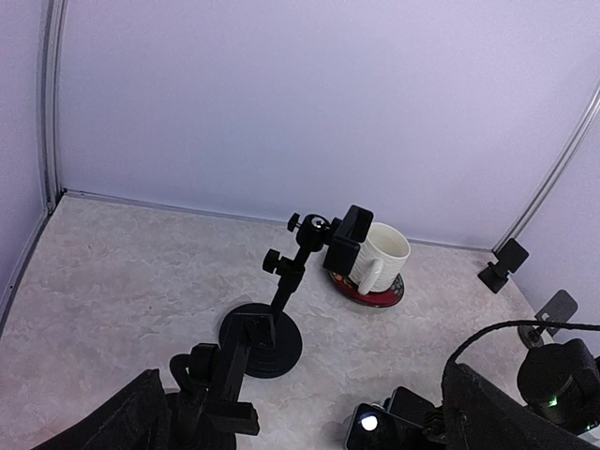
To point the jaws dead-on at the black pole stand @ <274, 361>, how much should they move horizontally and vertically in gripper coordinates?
Left 3.4 cm; down 24.1 cm.
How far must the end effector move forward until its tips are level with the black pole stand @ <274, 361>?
21.7 cm.
